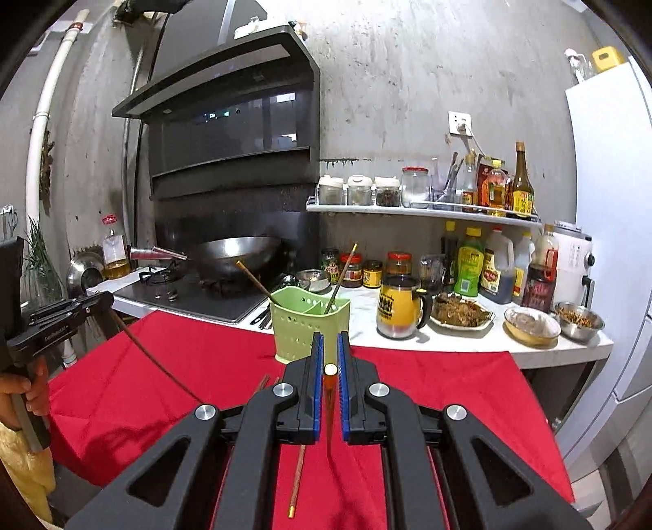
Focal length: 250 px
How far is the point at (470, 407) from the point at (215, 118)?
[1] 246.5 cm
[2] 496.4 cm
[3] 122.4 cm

[3] 122.4 cm

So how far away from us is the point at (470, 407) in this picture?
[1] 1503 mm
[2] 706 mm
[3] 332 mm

[3] 332 mm

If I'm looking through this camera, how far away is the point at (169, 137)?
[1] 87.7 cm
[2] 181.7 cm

[1] 87.7 cm

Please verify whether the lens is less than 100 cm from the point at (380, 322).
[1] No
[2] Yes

[2] Yes

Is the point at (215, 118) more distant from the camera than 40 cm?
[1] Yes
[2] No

[1] Yes

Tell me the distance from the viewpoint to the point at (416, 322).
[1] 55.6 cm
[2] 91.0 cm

[1] 55.6 cm

